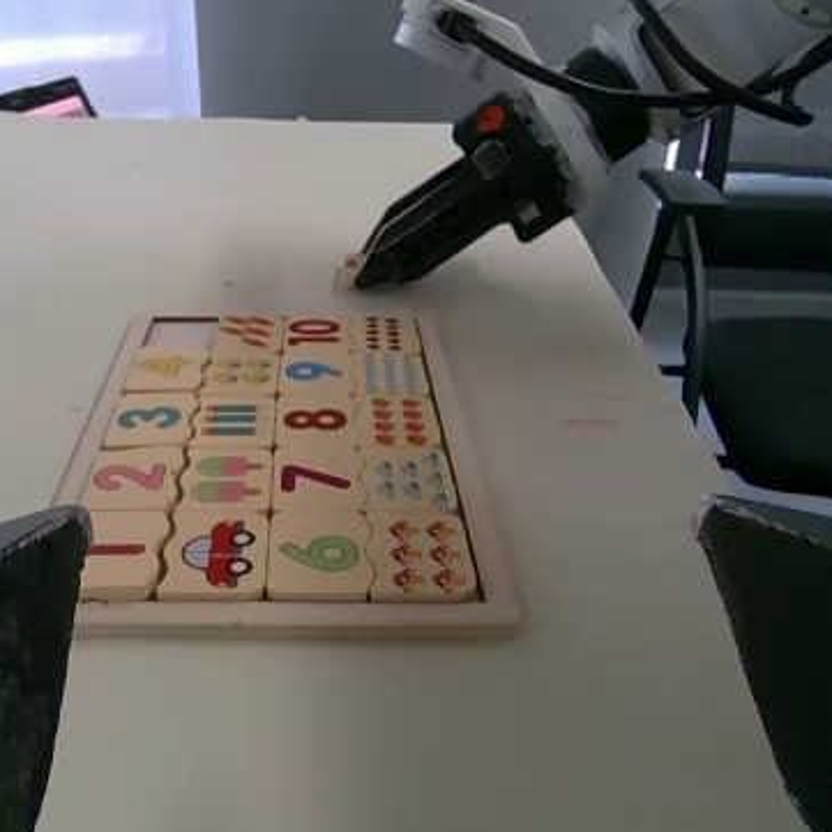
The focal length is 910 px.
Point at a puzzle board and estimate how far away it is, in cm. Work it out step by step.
Pixel: (273, 471)
Opposite edges: (65, 475), (478, 475)
Size in pixels = 478 − 65 = 413 px
True size ≈ 12.9 cm
Distance = focal length × true size ÷ size in pixels = 910 × 12.9 ÷ 413 = 28.4 cm
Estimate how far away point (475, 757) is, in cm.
19.5
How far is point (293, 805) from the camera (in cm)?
18.4
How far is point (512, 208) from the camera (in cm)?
39.8
